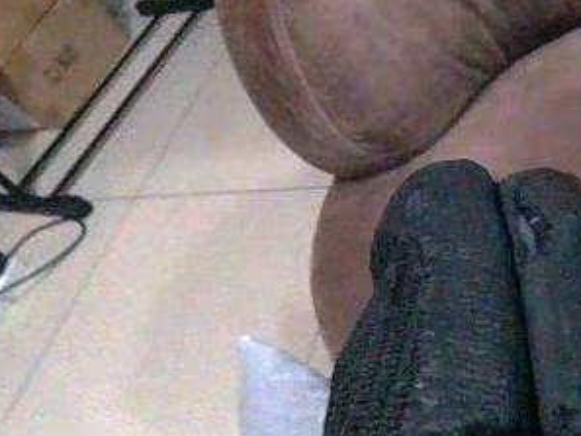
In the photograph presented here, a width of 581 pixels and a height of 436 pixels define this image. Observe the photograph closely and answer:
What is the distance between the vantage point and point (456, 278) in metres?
0.068

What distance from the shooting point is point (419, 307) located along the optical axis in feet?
0.217

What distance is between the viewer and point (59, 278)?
164.6 centimetres

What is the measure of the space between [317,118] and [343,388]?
67.2 cm

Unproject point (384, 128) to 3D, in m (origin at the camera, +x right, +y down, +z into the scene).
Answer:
(0.089, -0.085, 0.745)

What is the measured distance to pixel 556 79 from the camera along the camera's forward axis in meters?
0.729

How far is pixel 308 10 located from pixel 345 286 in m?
0.246

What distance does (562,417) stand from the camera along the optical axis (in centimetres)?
5.8

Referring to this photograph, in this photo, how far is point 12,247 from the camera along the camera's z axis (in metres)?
1.799

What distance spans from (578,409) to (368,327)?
1.9 centimetres

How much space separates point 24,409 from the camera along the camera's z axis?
1.466 m

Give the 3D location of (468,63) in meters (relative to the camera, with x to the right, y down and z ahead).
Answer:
(0.176, -0.153, 0.763)

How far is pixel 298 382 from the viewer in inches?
26.41

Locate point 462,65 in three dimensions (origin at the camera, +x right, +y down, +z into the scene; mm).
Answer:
(169, -150, 760)

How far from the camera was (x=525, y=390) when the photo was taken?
62 millimetres
